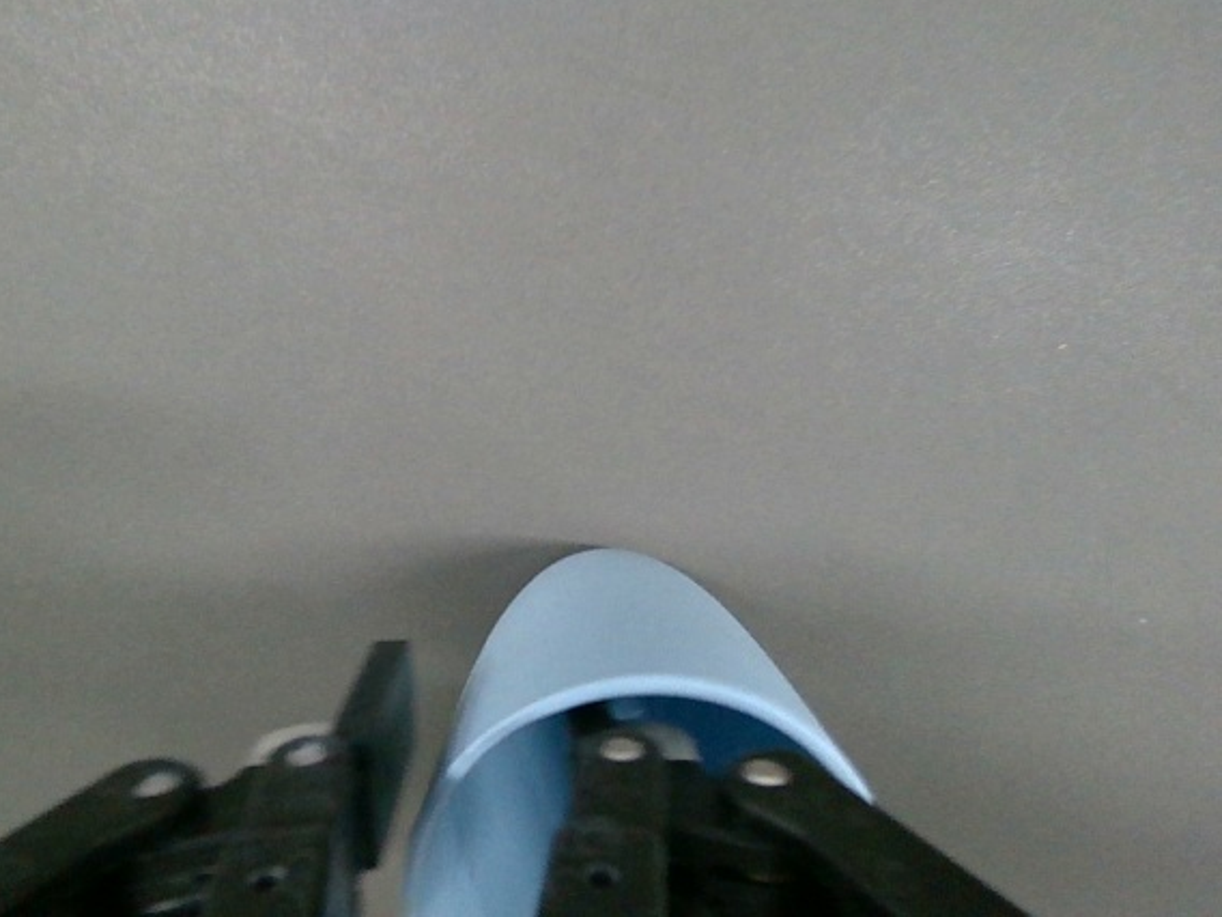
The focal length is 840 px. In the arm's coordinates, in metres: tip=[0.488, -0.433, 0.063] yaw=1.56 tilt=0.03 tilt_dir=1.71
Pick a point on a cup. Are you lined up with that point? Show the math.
Cup: pixel (599, 627)
Spot straight below the gripper: (495, 612)
Error right in the picture ~ 0.022 m
Error up in the picture ~ 0.023 m
Picture right, in the arm's axes = (cos(yaw), sin(yaw)) = (cos(1.56), sin(1.56)) = (0.011, 1.000)
Picture up, in the arm's axes = (-sin(yaw), cos(yaw)) = (-1.000, 0.011)
Move = error right * picture right + error up * picture up = 0.022 * (0.011, 1.000) + 0.023 * (-1.000, 0.011) = (-0.023, 0.022) m
New position = tip + move = (0.488, -0.433) + (-0.023, 0.022) = (0.465, -0.411) m
Length of the move = sqrt((-0.023)**2 + 0.022**2) = 0.032 m
Lined up (within 0.02 m)? 0.032 >= 0.02, so no
